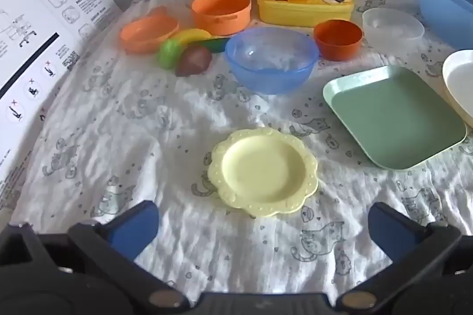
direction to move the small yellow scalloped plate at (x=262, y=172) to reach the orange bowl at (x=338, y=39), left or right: right
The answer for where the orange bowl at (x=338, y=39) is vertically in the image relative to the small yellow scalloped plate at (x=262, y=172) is up.
